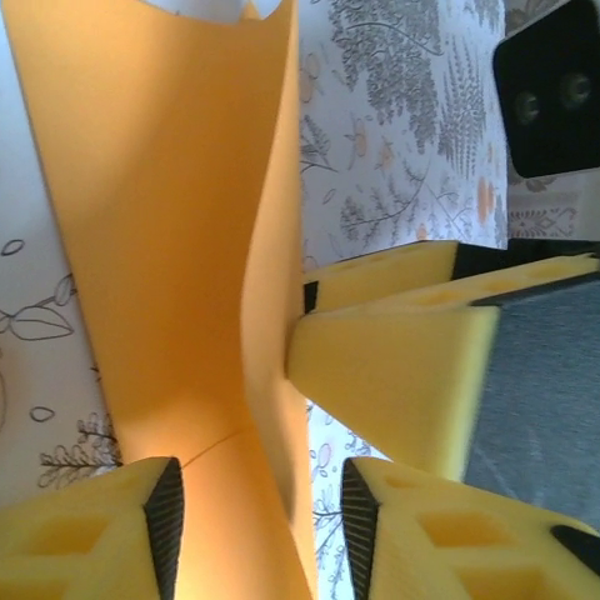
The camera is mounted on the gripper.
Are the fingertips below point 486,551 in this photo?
No.
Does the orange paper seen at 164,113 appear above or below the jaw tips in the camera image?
In the camera image, the orange paper seen at 164,113 is above the jaw tips.
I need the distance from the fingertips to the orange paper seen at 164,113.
From the fingertips, the distance to the orange paper seen at 164,113 comes to 8.0 centimetres.
